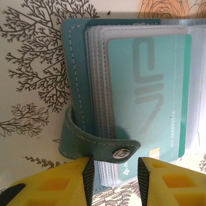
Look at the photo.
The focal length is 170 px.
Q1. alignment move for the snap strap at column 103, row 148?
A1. Translate 0.7 cm to the left and 1.4 cm up.

